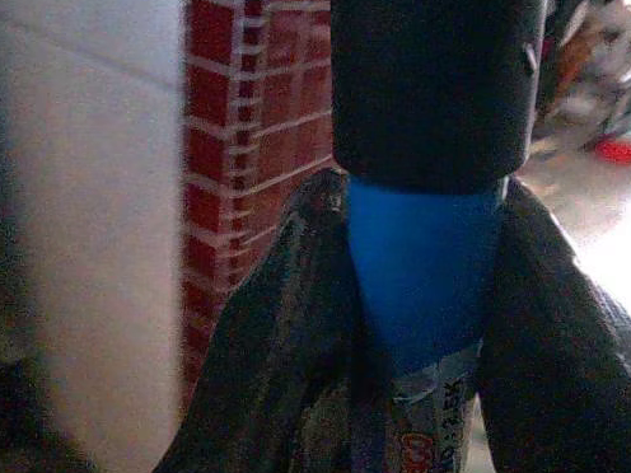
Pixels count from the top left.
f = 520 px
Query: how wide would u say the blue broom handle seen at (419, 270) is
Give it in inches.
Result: approx. 0.7 inches
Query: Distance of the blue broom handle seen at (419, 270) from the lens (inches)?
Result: approx. 2.5 inches
